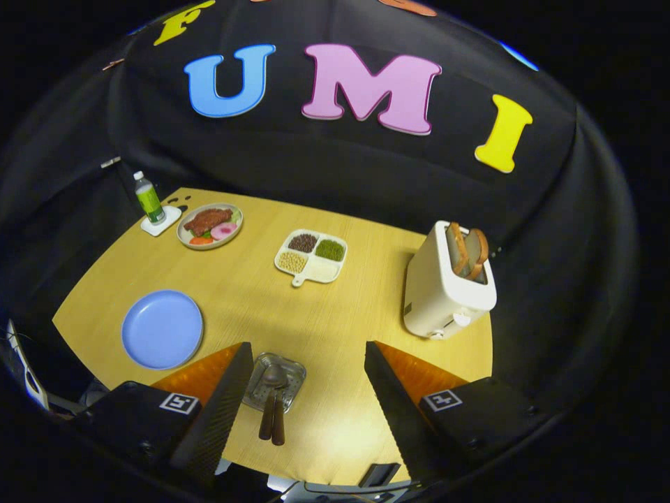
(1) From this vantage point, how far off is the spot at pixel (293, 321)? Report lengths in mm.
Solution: 431
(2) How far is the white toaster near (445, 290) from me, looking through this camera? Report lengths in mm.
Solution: 316
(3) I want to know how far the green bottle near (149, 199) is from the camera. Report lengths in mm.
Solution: 529
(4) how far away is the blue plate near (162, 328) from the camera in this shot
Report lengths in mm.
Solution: 350
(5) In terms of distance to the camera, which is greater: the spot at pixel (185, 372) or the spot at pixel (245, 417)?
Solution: spot at pixel (245, 417)
